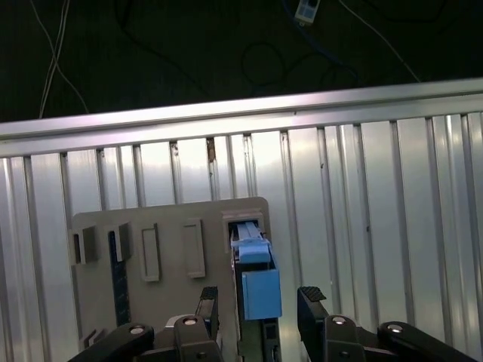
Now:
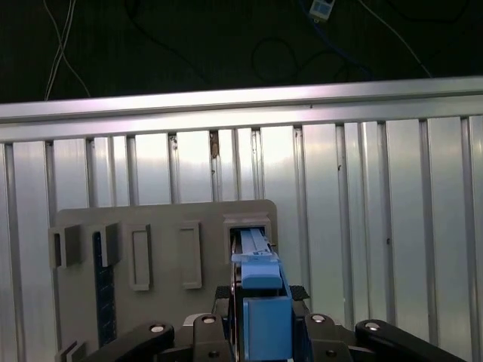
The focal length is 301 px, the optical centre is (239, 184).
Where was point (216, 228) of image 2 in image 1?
[215, 223]
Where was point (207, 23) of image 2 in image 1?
[196, 30]
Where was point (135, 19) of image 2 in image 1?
[126, 29]
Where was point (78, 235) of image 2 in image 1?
[94, 235]
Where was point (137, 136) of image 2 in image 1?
[142, 145]
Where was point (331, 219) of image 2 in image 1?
[317, 212]
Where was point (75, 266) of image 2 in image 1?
[92, 263]
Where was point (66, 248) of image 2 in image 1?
[84, 246]
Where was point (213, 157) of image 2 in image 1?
[210, 161]
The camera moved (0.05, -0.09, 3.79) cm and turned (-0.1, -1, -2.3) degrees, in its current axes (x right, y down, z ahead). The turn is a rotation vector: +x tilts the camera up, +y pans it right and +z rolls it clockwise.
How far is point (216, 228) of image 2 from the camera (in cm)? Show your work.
Same point in image 1: (215, 223)
Lens distortion: small
With the camera's turn undone = (215, 223) rotated by (0.1, 1, 2.3) degrees = (219, 222)
Disparity in y = 222 - 228 = -6 px, too small to triangulate
Depth ~ 27.6 cm
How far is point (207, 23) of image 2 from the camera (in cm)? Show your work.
Same point in image 1: (196, 30)
Lens distortion: small
With the camera's turn undone = (196, 30) rotated by (0.1, 1, 2.3) degrees = (208, 28)
Disparity in y = 28 - 23 = 5 px, too small to triangulate
Depth ~ 112.0 cm
